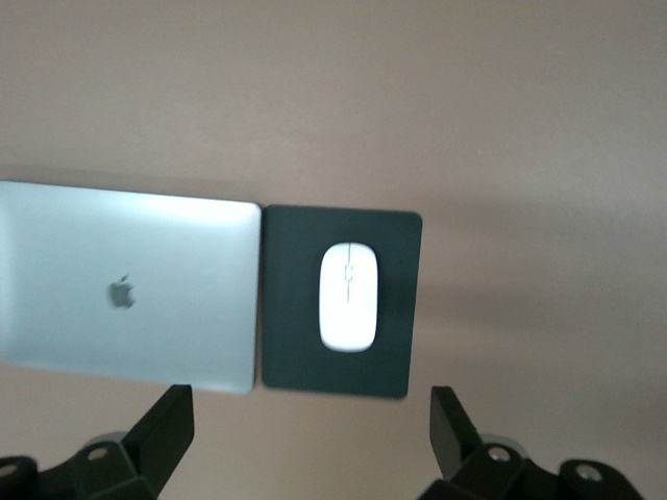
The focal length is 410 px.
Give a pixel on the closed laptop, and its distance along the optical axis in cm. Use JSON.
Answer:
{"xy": [125, 292], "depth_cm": 43.6}

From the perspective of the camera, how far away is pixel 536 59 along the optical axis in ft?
1.23

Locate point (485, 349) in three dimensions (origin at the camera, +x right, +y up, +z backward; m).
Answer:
(0.158, -0.101, -0.430)

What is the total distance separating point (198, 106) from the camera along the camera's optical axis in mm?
403

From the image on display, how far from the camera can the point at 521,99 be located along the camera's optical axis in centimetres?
38.2

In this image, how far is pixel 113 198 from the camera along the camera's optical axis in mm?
419

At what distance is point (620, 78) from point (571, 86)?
0.04 metres

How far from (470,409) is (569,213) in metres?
0.23

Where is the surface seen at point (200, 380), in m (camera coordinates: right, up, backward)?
(-0.152, -0.141, -0.450)

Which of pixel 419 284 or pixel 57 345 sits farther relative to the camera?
pixel 57 345

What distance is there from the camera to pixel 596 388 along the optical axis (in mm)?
430

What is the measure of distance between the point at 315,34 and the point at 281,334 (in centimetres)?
30.6

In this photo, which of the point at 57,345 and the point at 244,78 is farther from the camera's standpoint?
the point at 57,345

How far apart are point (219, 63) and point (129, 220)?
185mm

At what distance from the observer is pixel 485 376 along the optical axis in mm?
436

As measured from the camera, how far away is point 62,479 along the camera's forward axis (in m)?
0.10

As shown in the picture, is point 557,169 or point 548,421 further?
point 548,421

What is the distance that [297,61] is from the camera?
38.9cm
